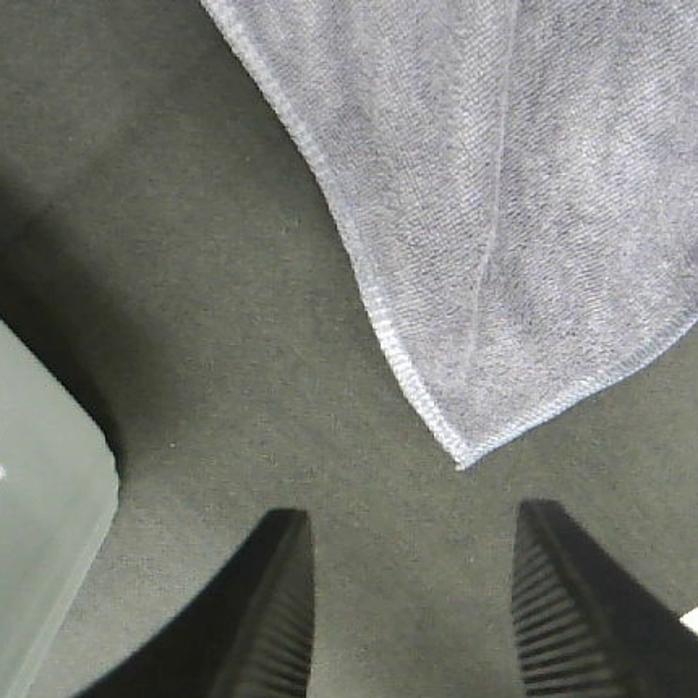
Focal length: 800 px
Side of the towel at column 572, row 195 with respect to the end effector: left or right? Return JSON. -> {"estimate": "right"}
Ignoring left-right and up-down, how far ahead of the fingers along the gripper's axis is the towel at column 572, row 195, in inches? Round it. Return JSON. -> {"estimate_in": 5}
